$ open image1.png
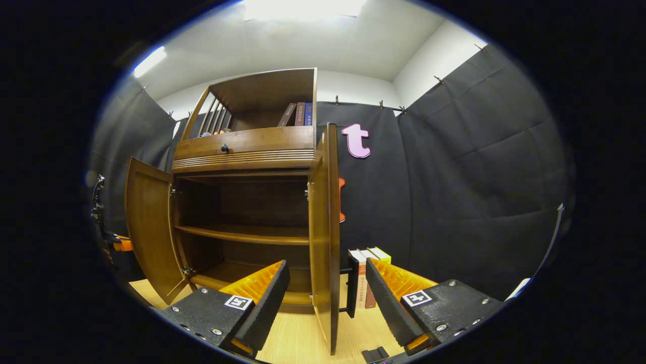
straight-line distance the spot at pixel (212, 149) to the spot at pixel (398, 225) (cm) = 118.6
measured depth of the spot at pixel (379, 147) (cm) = 114.9
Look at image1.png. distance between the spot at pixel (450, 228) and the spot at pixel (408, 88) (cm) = 227.5
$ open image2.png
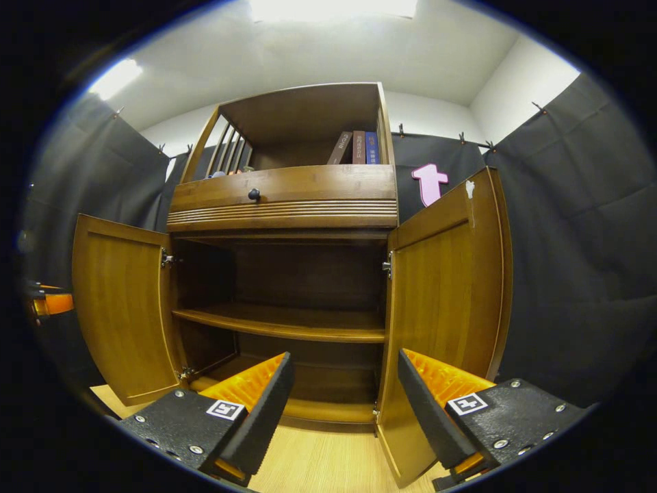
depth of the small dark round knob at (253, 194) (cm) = 43.8
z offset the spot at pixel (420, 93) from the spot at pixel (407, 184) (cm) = 89.4
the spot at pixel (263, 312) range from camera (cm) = 62.5
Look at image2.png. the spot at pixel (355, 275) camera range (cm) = 81.8
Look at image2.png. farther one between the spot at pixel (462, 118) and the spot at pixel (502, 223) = spot at pixel (462, 118)
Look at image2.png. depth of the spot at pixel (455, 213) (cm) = 17.0
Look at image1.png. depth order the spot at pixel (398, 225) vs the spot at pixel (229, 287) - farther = spot at pixel (398, 225)
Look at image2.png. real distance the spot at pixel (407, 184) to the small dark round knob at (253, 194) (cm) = 84.1
